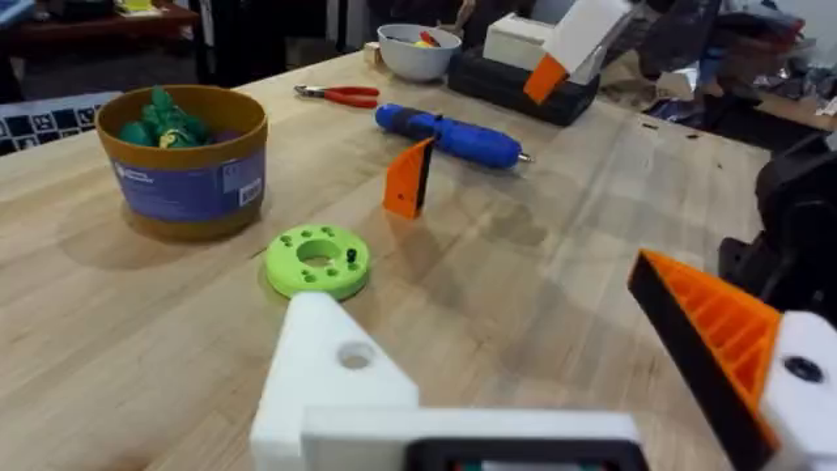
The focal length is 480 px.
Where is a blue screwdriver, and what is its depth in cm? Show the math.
Position in the image: (478, 144)
Endpoints: (375, 113), (532, 160)
Size in pixels = √((532 − 375)² + (160 − 113)²) = 164 px
Real size ≈ 22.6 cm
Depth = focal length × real size / size in pixels = 480 × 22.6 / 164 = 66.1 cm
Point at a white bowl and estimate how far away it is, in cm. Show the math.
Position in the image: (416, 63)
Endpoints: (381, 52), (453, 52)
Size in pixels = 453 − 381 = 72 px
Real size ≈ 12.6 cm
Depth = focal length × real size / size in pixels = 480 × 12.6 / 72 = 84.0 cm
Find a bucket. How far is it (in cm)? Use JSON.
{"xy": [192, 187], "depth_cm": 39.0}
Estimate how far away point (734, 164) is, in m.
0.747
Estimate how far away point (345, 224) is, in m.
0.484
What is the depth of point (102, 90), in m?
2.864
